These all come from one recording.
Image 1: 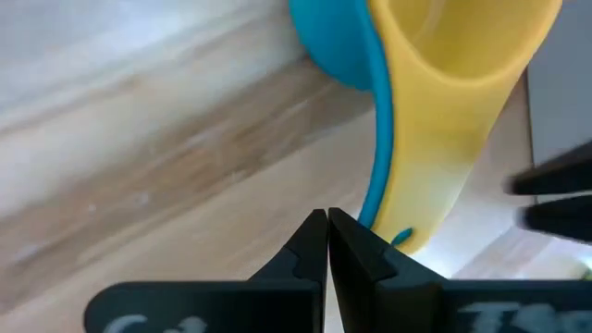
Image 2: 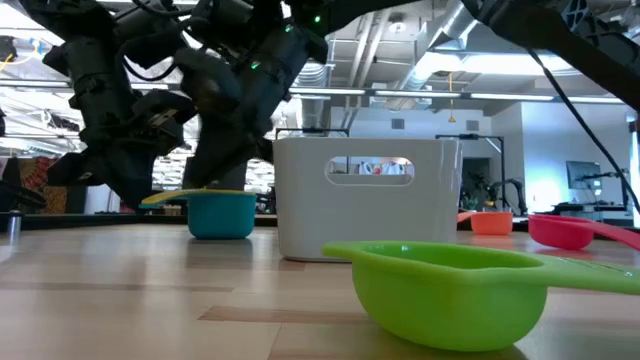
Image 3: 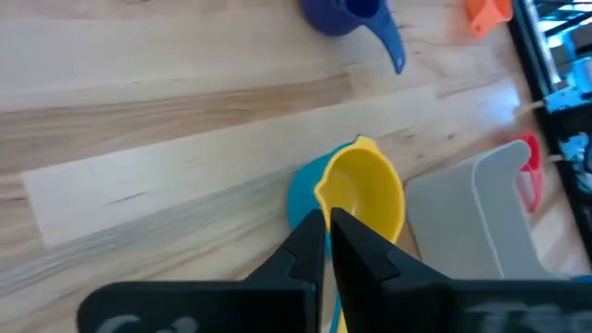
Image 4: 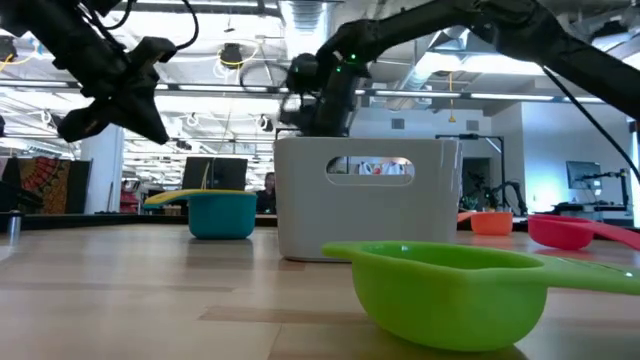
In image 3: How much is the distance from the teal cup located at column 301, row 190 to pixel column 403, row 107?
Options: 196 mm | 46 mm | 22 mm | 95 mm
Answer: 196 mm
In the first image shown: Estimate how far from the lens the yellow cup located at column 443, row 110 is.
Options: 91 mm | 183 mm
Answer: 91 mm
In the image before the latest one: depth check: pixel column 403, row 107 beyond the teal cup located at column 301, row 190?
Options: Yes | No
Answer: Yes
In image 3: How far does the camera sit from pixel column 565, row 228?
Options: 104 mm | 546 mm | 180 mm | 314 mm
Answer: 546 mm
